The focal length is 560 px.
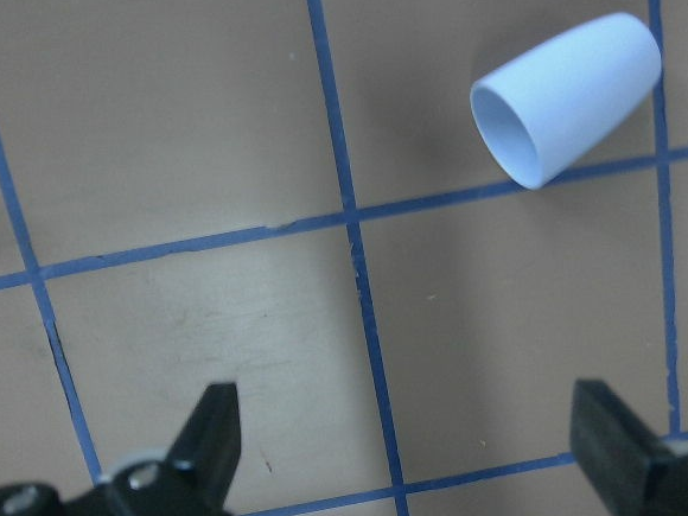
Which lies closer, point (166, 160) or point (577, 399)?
point (577, 399)

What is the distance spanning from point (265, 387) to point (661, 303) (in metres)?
0.325

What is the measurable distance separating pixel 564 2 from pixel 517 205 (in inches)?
5.74

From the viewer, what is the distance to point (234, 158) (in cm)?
40.4

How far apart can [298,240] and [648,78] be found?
0.259 metres

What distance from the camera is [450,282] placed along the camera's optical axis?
0.429m

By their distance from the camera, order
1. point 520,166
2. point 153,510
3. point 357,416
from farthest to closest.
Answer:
point 357,416, point 520,166, point 153,510

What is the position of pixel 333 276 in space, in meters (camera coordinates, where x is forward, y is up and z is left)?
(0.426, -0.015, 0.008)

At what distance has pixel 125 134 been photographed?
399mm

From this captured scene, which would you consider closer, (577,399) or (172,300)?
(577,399)

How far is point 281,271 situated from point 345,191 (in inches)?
3.06

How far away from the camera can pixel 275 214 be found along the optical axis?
0.414 metres

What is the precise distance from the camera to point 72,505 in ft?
0.338

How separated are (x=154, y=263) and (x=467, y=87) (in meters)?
0.265

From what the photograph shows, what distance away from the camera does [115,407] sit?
17.61 inches

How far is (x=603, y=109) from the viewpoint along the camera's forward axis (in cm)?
33.6

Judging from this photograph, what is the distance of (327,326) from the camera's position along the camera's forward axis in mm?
436

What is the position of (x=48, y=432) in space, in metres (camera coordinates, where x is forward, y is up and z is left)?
(0.451, -0.139, 0.236)

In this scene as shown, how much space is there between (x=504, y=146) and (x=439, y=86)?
0.210 feet

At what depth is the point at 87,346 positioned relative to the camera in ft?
1.427

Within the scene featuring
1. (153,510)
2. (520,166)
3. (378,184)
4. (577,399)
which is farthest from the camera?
(378,184)

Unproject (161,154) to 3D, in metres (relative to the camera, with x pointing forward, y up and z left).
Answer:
(0.403, 0.074, 0.130)

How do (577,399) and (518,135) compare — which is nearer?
(577,399)
